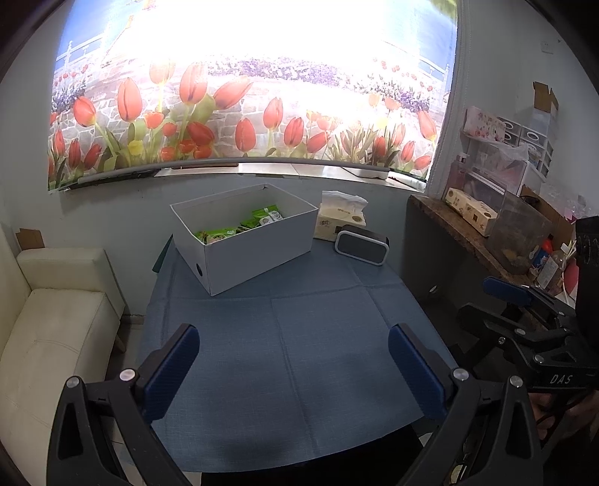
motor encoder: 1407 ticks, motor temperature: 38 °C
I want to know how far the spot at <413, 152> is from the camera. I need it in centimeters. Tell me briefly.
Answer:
Depth: 75.8 cm.
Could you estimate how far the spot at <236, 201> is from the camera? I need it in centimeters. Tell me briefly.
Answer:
Roughly 59.5 cm.
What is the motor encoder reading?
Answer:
1407 ticks
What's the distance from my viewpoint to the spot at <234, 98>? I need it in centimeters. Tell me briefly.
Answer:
Looks like 50.5 cm.
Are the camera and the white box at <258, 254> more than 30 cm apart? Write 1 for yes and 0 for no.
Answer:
1
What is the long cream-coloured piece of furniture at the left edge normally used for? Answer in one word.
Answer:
Sitting
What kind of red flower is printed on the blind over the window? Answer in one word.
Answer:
Tulip
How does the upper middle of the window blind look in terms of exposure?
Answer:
Overexposed, washed out by bright light
